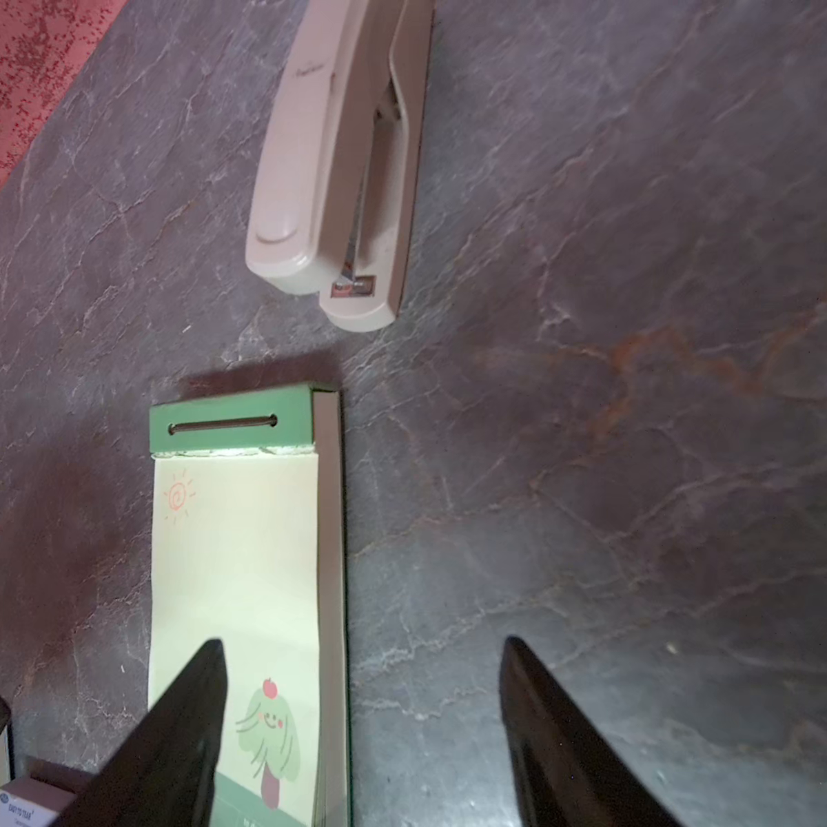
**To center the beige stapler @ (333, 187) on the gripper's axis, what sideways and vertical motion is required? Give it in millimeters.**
Move the gripper 7 millimeters left and 81 millimeters up.

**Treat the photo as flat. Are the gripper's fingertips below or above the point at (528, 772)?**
In the photo, the gripper's fingertips are above the point at (528, 772).

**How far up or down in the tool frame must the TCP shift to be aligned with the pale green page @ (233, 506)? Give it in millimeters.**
The gripper should go 23 millimeters down.

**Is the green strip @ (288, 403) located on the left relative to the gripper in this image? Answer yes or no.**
yes

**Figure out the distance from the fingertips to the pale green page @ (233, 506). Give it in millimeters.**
It's 94 millimeters.

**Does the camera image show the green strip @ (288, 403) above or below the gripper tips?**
In the camera image, the green strip @ (288, 403) is above the gripper tips.

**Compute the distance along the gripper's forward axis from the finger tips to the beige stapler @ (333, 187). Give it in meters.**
0.072 meters ahead.

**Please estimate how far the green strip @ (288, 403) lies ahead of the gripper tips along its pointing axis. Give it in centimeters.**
8.0 centimeters forward.

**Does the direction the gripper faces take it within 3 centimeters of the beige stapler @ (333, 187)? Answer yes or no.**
no

